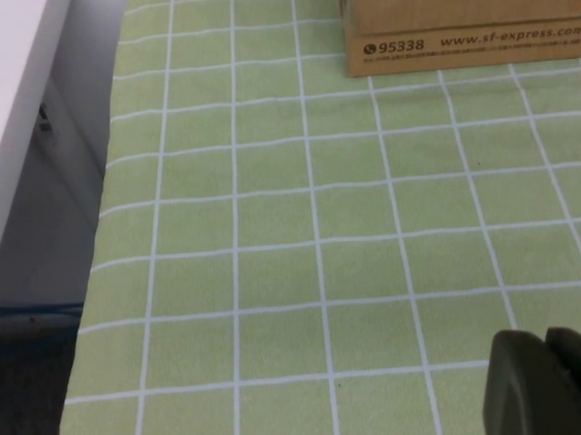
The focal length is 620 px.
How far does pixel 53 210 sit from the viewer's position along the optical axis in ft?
3.077

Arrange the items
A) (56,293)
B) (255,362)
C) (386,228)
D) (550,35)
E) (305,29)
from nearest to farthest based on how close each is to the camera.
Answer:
(255,362) < (386,228) < (550,35) < (305,29) < (56,293)

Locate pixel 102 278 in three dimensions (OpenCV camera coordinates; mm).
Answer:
(-117, 38, 390)

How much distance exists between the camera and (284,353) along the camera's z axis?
0.352 m

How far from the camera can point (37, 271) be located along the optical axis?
3.556 feet

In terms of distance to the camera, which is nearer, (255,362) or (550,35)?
(255,362)

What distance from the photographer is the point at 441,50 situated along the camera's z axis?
0.459 meters

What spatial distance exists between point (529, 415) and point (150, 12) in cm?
53.3

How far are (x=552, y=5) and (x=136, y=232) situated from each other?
318mm

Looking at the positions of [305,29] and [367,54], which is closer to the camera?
[367,54]

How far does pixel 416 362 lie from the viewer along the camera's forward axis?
1.128 feet

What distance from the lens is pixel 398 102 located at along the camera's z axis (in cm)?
46.2

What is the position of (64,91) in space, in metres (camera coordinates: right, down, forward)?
(-0.273, -0.153, 0.761)

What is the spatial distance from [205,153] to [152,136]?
0.045 metres

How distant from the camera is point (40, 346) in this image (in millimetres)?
1316

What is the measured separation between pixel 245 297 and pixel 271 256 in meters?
0.032

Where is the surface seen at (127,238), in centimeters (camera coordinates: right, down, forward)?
(-10.6, 1.3, 40.6)

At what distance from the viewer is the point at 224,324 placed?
36.5cm

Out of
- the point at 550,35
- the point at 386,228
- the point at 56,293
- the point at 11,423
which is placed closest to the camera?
the point at 386,228

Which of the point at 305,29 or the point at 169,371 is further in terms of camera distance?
the point at 305,29

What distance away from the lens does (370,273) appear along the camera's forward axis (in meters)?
0.378

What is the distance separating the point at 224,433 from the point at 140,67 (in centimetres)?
30.7

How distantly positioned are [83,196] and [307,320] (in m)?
0.581
